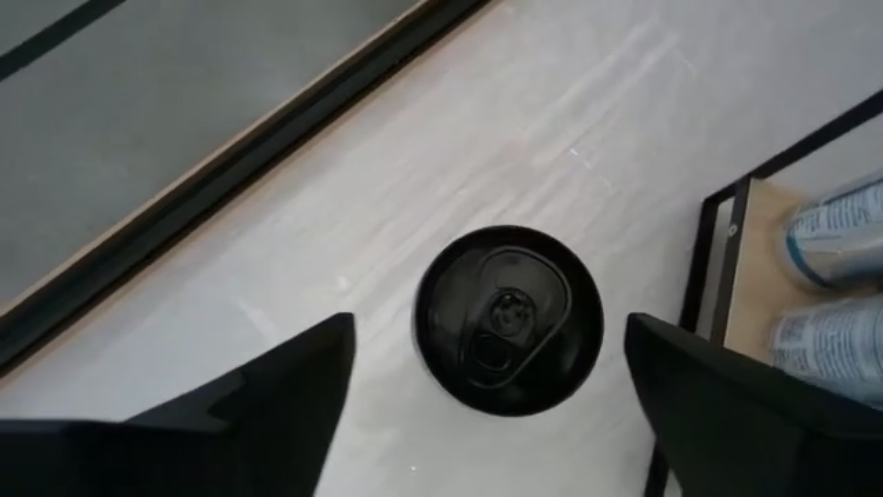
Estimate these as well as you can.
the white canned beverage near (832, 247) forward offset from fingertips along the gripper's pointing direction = 10.3 cm.
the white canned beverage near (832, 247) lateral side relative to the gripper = Right.
